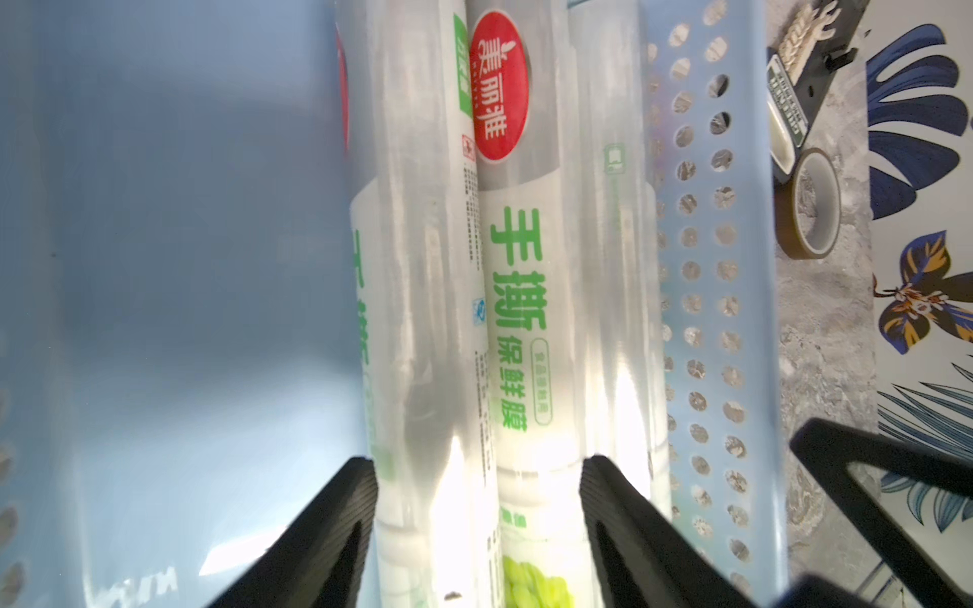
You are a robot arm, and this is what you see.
how far is the light blue basket @ (714, 226) in front of gripper along the direction its pointing
Report lengths in centimetres. Round it. Say it as you would aloud. seven centimetres
If I wanted my jaws lined up with the light blue basket @ (714, 226), how far would I slide sideways (centimetres)? Round it. Say it as you would aloud. ten centimetres right
